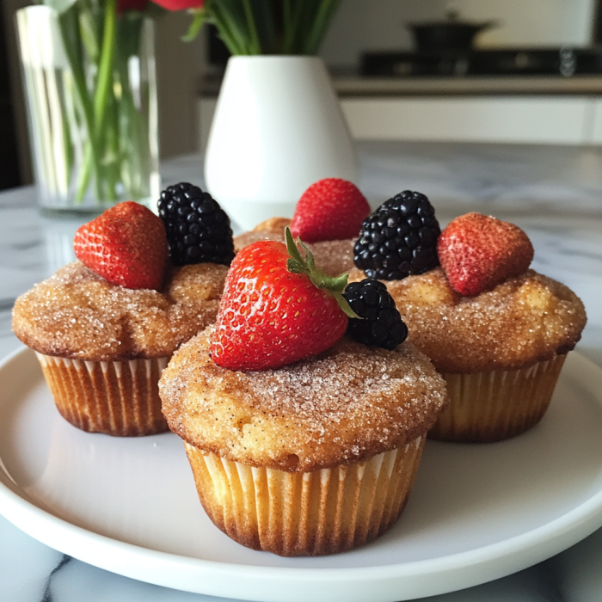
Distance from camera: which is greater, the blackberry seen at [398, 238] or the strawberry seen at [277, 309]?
The blackberry
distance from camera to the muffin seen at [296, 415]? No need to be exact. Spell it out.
Twenty-nine centimetres
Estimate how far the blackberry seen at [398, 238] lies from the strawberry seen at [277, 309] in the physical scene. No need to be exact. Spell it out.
Nine centimetres
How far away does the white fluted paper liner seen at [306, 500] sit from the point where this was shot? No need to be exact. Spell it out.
Thirty centimetres
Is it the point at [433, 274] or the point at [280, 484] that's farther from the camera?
The point at [433, 274]
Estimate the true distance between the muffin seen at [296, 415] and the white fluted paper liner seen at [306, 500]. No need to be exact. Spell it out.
Three centimetres
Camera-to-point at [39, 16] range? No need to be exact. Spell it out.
Fifty-two centimetres
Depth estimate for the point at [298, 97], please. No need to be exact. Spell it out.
Fifty-two centimetres
